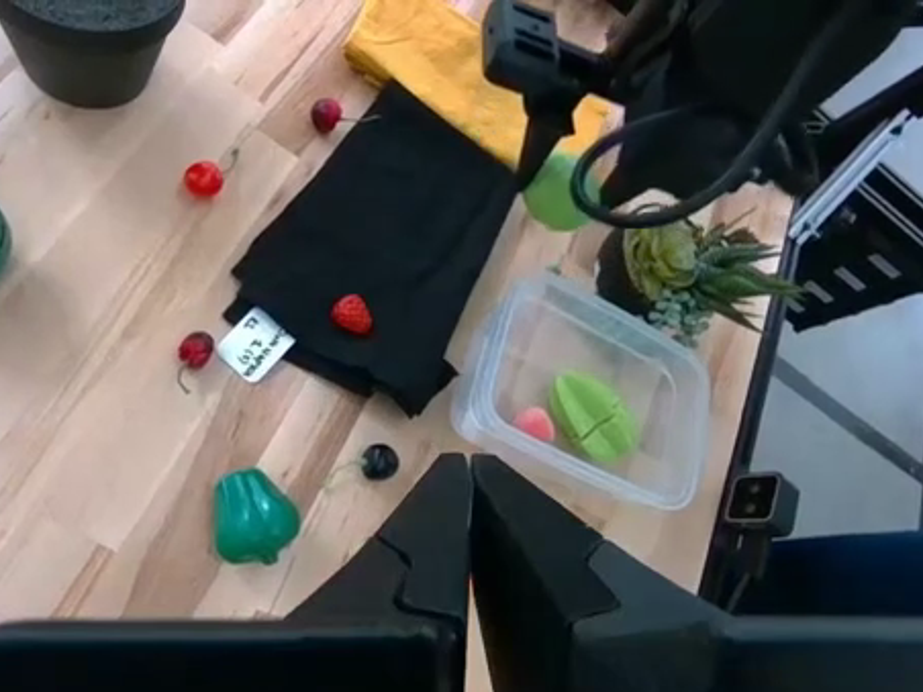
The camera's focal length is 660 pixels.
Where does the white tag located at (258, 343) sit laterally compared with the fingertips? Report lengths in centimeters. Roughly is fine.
About 12 centimeters left.
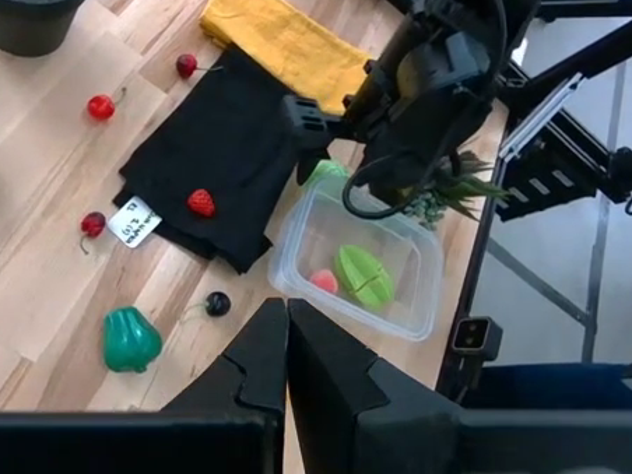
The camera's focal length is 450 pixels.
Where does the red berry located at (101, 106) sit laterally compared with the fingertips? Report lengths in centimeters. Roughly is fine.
About 16 centimeters left.
